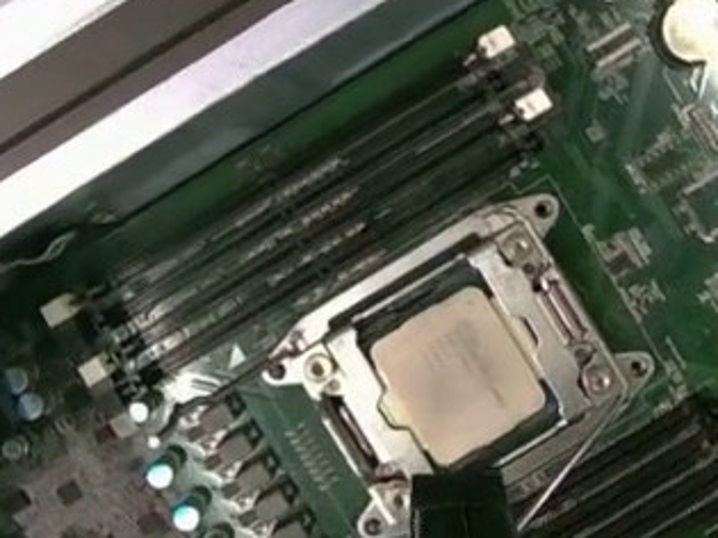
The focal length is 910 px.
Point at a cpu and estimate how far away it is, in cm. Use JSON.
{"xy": [459, 375], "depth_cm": 26.5}
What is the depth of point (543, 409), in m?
0.268
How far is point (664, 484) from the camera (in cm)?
27.0
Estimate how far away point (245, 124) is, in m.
0.258
